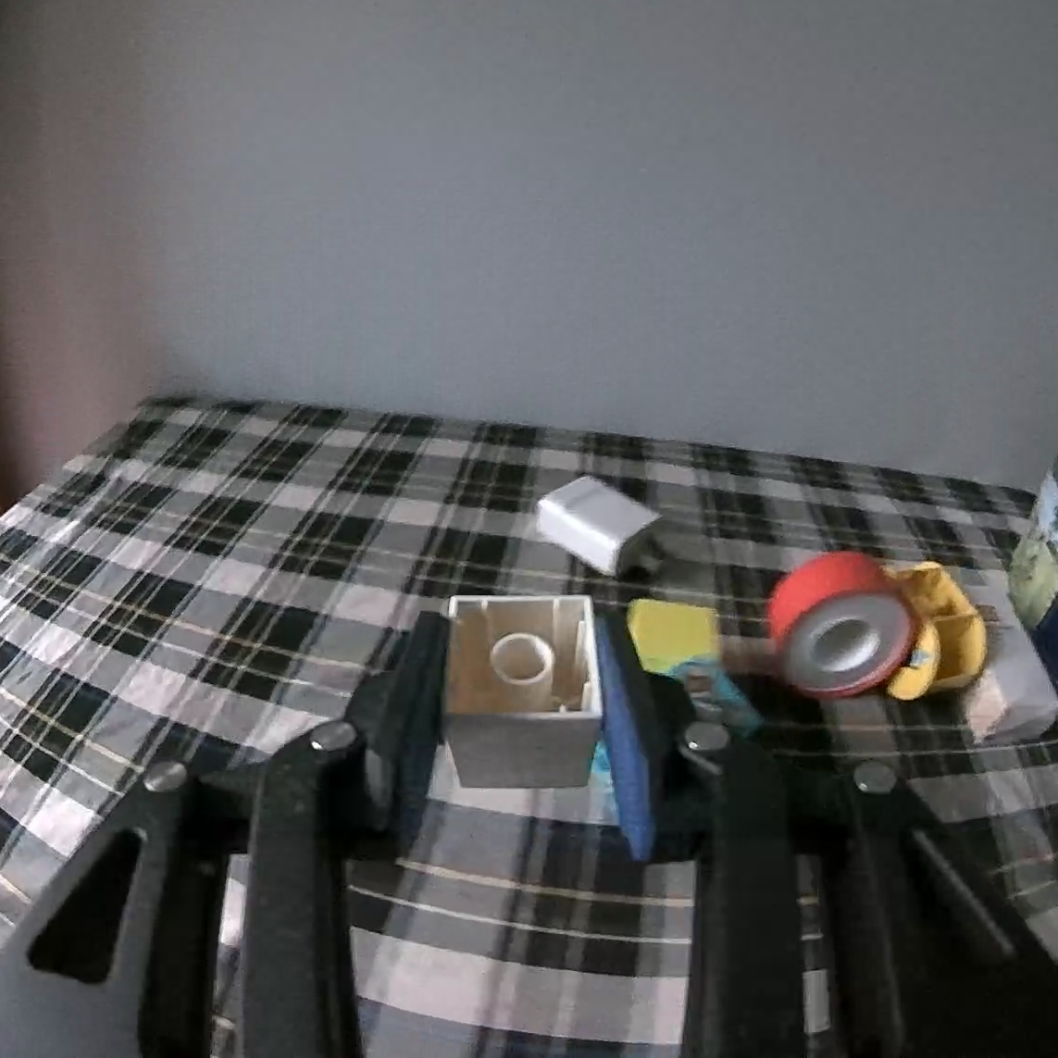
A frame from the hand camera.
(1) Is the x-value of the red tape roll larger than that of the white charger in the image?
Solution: Yes
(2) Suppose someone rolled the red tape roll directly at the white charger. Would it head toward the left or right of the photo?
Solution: Left
